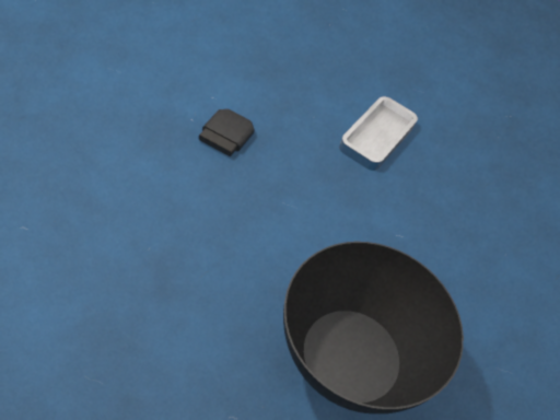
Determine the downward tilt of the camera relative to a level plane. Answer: ~52 degrees.
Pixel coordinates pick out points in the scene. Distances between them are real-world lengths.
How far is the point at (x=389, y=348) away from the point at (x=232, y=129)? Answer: ~22.8 cm.
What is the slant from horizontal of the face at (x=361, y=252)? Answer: ~79 degrees.
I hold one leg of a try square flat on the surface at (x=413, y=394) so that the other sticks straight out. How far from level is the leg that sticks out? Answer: ~25 degrees.
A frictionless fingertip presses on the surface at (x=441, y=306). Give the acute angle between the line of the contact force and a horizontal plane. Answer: ~13 degrees.
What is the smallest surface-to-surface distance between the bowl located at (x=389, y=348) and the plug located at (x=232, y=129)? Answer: ~14.7 cm.
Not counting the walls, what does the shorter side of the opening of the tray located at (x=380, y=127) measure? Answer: ~3.4 cm.
